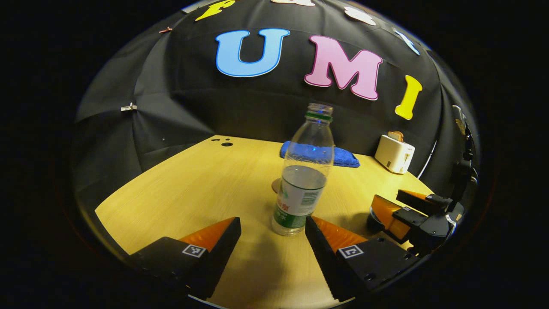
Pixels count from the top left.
depth diff point (174, 90) - point (290, 165) (m): 0.351
depth reading for point (362, 147) (m): 0.626
excess range of point (180, 113) relative to point (205, 194) (m): 0.287
point (274, 83) z-depth (m): 0.497
point (387, 158) camera range (m): 0.526
distance point (174, 90) to point (205, 194) (m): 0.668
